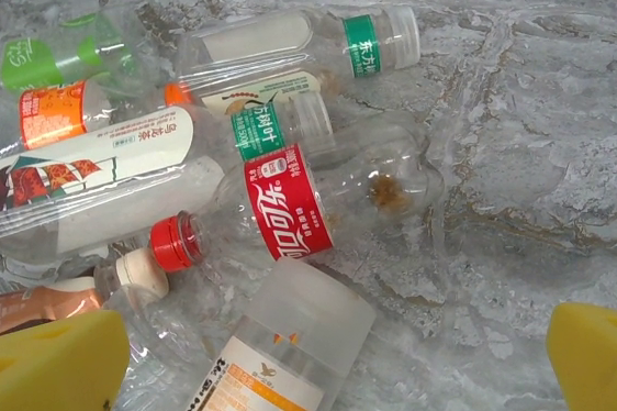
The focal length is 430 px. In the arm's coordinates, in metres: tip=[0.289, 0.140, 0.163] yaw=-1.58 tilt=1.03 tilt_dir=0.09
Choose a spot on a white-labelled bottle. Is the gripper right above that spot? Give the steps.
White-labelled bottle: at (283, 365)
Going straight down, the gripper lands at: (389, 393)
Offset right in the image ≈ -0.039 m
Offset up in the image ≈ 0.007 m
Image right, in the arm's axes = (cos(yaw), sin(yaw)) = (cos(-1.58), sin(-1.58)) = (-0.009, -1.000)
Image up, in the arm's axes = (-sin(yaw), cos(yaw)) = (1.000, -0.009)
Move = offset right · image right + offset up · image up = -0.039 · (-0.009, -1.000) + 0.007 · (1.000, -0.009) = (0.007, 0.039) m
Target = tip + move = (0.289, 0.140) + (0.007, 0.039) = (0.296, 0.179) m
Distance to move = √(0.007² + 0.039²) = 0.040 m
Lined up (within 0.02 m)? 0.040 ≥ 0.02, so no
